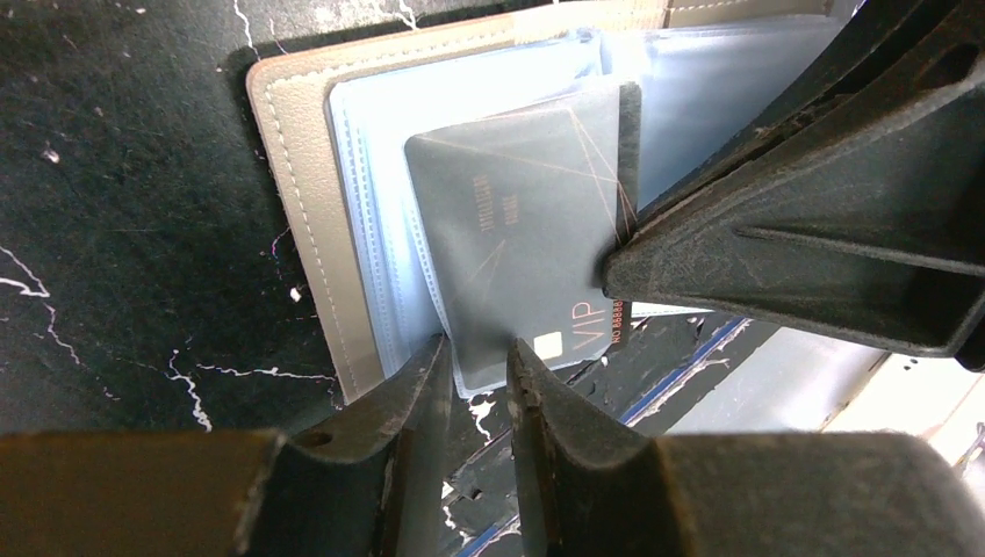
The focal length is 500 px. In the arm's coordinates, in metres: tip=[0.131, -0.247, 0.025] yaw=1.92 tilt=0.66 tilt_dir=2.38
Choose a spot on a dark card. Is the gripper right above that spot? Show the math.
Dark card: at (524, 202)
Spot straight below the gripper: (475, 342)
Error right in the image ≈ 0.010 m
Error up in the image ≈ 0.045 m
Image right, in the arm's axes = (cos(yaw), sin(yaw)) = (cos(1.92), sin(1.92)) = (-0.342, 0.940)
Image up, in the arm's axes = (-sin(yaw), cos(yaw)) = (-0.940, -0.342)
Move = error right × image right + error up × image up = 0.010 × (-0.342, 0.940) + 0.045 × (-0.940, -0.342) = (-0.046, -0.006) m
Target = tip + move = (0.131, -0.247) + (-0.046, -0.006) = (0.085, -0.253) m
Distance to move = √((-0.046)² + (-0.006)²) = 0.046 m
Lined up (within 0.02 m)? 0.046 ≥ 0.02, so no
